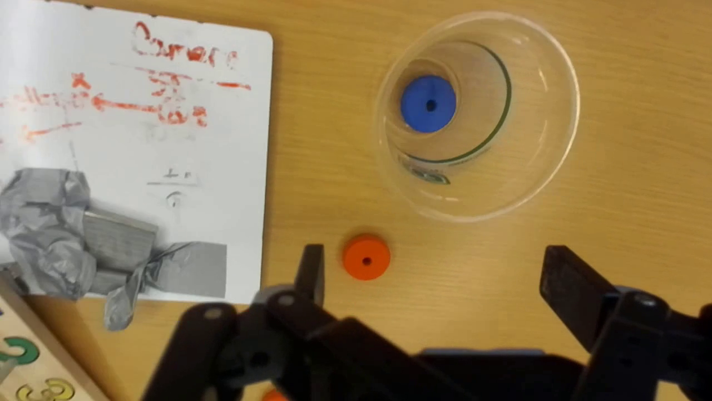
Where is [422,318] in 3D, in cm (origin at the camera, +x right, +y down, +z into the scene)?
(5.6, 10.0, 34.9)

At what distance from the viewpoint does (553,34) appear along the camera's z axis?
10.70 inches

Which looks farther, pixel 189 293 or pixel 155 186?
pixel 189 293

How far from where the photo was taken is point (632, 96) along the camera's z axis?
0.962ft

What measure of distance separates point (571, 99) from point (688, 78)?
8.7cm

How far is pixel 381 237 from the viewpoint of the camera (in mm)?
315

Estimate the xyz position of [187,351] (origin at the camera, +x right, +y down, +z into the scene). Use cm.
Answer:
(-3.8, 3.4, 9.3)

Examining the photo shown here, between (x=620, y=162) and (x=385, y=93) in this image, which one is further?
(x=620, y=162)

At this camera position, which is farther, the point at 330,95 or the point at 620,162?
the point at 620,162

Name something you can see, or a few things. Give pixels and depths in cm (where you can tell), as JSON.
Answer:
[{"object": "upright glass cup", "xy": [573, 112]}, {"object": "blue disc", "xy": [428, 104], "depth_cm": 27.2}]

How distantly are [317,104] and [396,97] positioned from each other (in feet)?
0.175

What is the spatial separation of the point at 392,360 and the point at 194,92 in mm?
232

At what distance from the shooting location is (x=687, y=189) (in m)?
0.328

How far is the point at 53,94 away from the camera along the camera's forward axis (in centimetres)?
25.3

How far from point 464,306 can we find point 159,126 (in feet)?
0.897

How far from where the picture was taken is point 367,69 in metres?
0.268

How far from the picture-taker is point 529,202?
1.040ft

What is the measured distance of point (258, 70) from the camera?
0.852 feet
